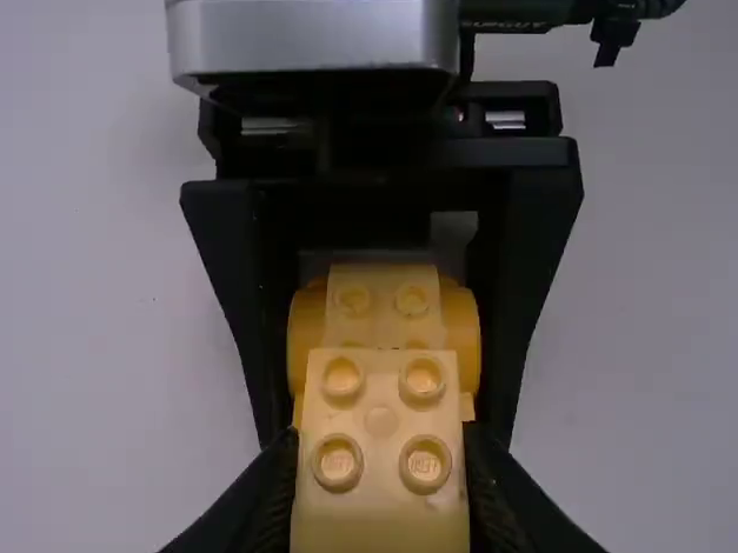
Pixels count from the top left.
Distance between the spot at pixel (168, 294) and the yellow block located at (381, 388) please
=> about 11.6 cm
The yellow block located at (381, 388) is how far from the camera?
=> about 9.3 cm
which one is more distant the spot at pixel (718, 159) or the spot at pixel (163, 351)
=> the spot at pixel (718, 159)
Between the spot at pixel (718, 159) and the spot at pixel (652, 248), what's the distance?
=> about 7.3 cm
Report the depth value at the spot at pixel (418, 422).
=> about 8.9 cm
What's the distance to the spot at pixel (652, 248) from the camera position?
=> about 18.4 cm
